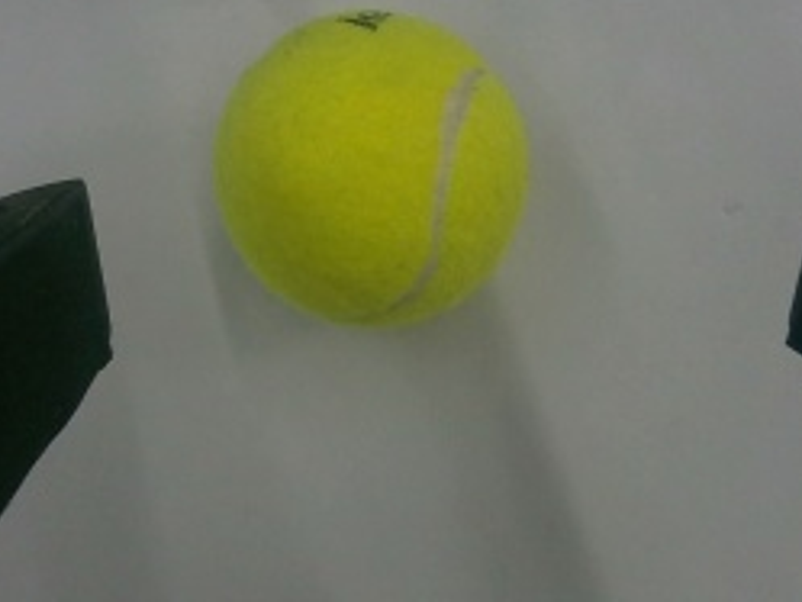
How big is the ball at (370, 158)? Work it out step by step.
True span ≈ 6.1 cm
Endpoints: (370, 14), (370, 326)
Span in pixels = 326 - 14 = 312 px
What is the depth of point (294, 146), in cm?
12.4
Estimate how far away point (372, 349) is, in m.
0.174
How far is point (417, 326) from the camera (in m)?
0.176
